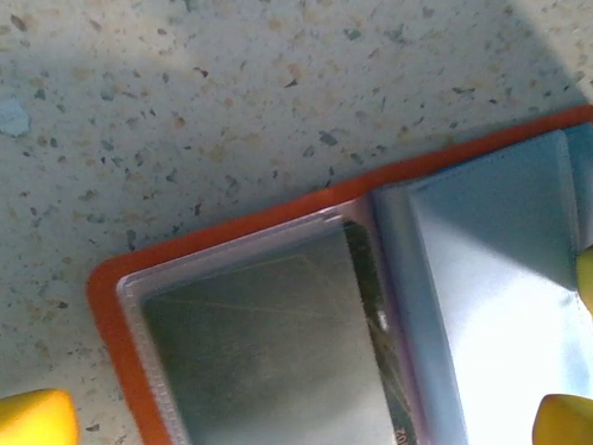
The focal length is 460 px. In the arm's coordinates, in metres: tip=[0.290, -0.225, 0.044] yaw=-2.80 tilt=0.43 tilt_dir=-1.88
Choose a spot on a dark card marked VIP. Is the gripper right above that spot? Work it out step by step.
Dark card marked VIP: pixel (393, 439)
Going straight down, the gripper lands at: (280, 376)
Gap right in the picture ≈ 0.031 m
Gap up in the picture ≈ -0.021 m
Picture right, in the arm's axes = (cos(yaw), sin(yaw)) = (cos(-2.80), sin(-2.80)) = (-0.942, -0.335)
Picture up, in the arm's axes = (-sin(yaw), cos(yaw)) = (0.335, -0.942)
Move = gap right · picture right + gap up · picture up = 0.031 · (-0.942, -0.335) + (-0.021) · (0.335, -0.942) = (-0.036, 0.009) m
New position = tip + move = (0.290, -0.225) + (-0.036, 0.009) = (0.254, -0.216) m
Length of the move = √((-0.036)² + 0.009²) = 0.037 m
Lined up (within 0.02 m)? 0.037 ≥ 0.02, so no
